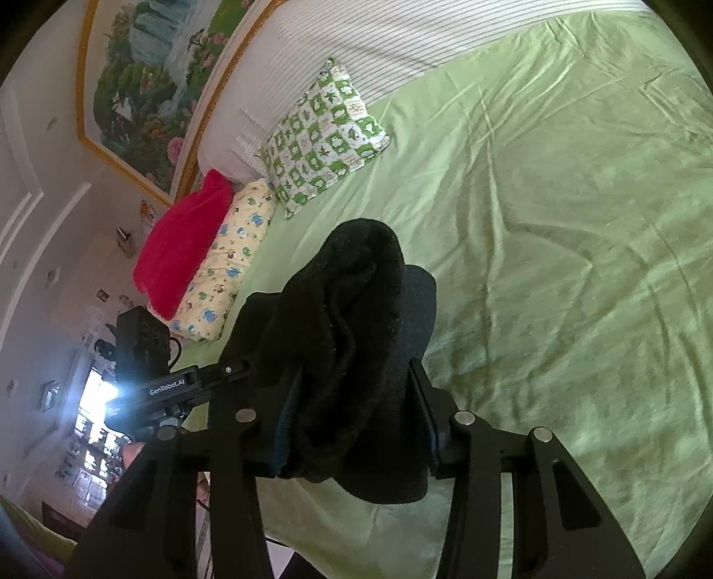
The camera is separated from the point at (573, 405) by 87 mm.
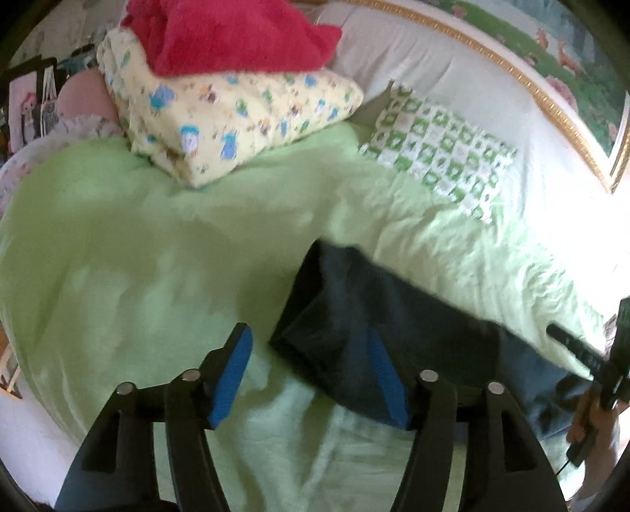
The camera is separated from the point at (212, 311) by 177 mm.
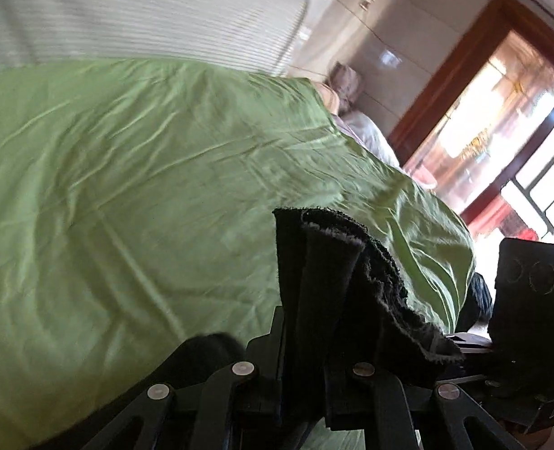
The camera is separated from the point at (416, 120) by 1426 mm.
